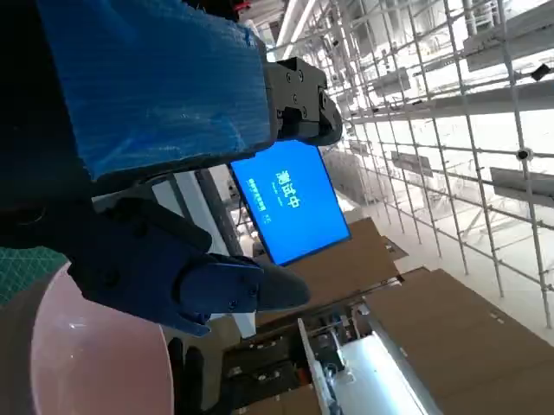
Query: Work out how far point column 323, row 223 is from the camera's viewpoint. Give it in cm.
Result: 130.2 cm
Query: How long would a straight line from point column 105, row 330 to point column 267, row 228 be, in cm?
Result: 93.6 cm
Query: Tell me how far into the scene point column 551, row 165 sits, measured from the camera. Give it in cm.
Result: 265.2 cm
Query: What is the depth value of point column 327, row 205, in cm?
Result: 129.3 cm
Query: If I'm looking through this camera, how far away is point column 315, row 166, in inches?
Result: 49.5 in
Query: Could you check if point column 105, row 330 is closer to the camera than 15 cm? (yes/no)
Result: no
